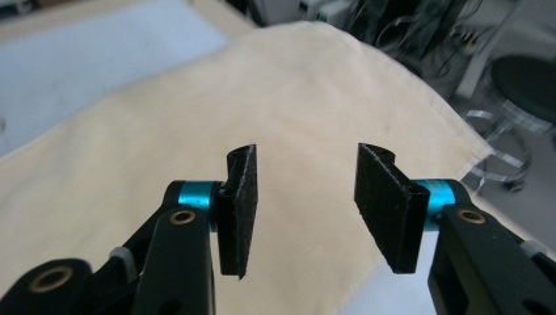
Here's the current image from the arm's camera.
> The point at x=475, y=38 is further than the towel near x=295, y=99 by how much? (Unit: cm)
116.6
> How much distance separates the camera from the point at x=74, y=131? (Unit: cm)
35.1
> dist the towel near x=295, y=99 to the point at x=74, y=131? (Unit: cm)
28.6
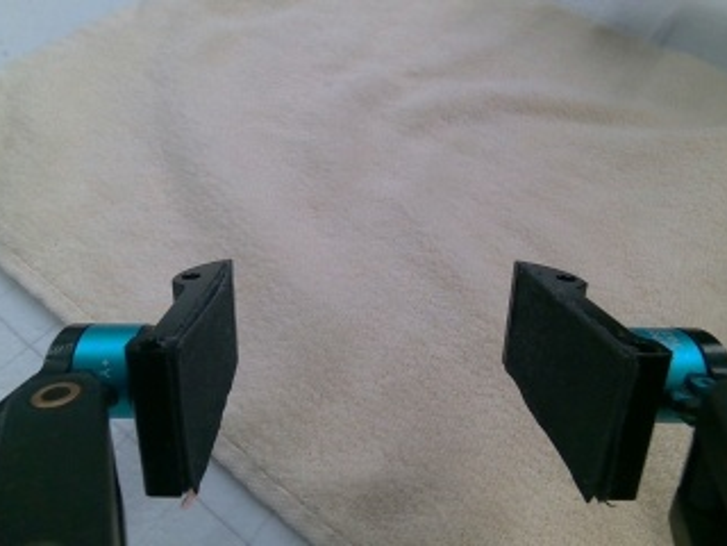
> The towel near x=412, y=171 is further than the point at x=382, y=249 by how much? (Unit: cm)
3.1
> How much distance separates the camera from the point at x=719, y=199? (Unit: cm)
24.6
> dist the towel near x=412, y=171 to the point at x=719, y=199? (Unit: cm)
14.8
